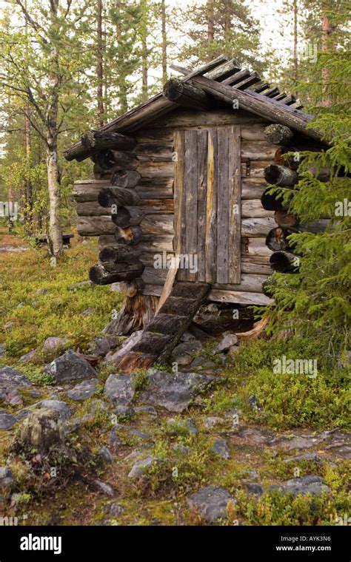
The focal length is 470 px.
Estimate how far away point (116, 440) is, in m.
5.777
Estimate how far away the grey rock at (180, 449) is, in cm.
539.8
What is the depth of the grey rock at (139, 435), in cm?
599.2
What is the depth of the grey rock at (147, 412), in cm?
675.8
